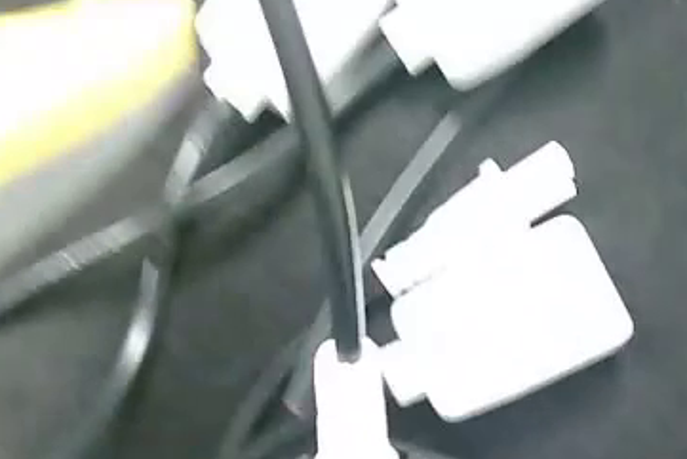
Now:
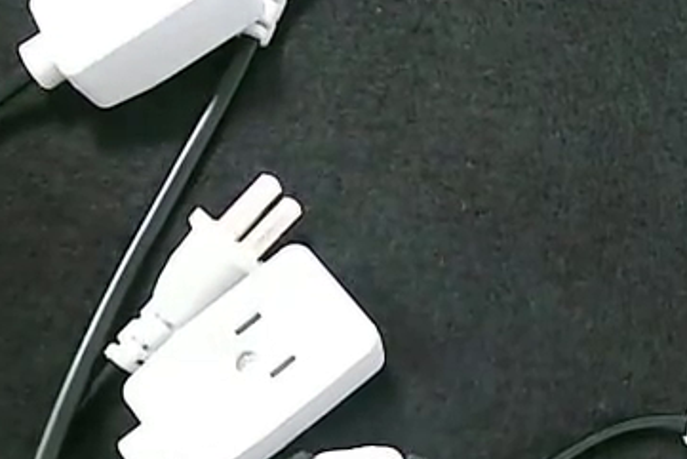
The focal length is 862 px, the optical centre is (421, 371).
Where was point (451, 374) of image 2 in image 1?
[672, 372]
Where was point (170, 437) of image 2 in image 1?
[426, 363]
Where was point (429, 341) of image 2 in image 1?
[657, 336]
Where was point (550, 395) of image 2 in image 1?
out of view
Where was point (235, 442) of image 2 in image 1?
[487, 392]
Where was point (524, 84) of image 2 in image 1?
out of view
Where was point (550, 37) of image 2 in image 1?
out of view
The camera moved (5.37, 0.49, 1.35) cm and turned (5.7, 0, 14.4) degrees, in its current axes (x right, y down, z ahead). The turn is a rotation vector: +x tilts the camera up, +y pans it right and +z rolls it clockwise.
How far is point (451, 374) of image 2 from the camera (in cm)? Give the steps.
Match in image 1: (672, 372)
Lens distortion: small
With the camera's turn undone = (672, 372) rotated by (-5.7, 0, -14.4) degrees = (675, 394)
Disparity in x = 675 - 451 = 224 px
Pixels from centre = 675 - 421 = 254 px
Depth = (focal length × move right - pixels from centre × move ahead) / disparity = (862 × 5.37 - 254 × 1.35) / 224 = (4628.94 - 342.9) / 224 = 4286.04 / 224 = 19.1 cm
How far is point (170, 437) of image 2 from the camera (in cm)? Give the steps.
Match in image 1: (426, 363)
Lens distortion: small
With the camera's turn undone = (426, 363) rotated by (-5.7, 0, -14.4) degrees = (435, 447)
Disparity in x = 435 - 170 = 265 px
Pixels from centre = 435 - 421 = 14 px
Depth = (focal length × move right - pixels from centre × move ahead) / disparity = (862 × 5.37 - 14 × 1.35) / 265 = (4628.94 - 18.9) / 265 = 4610.04 / 265 = 17.4 cm
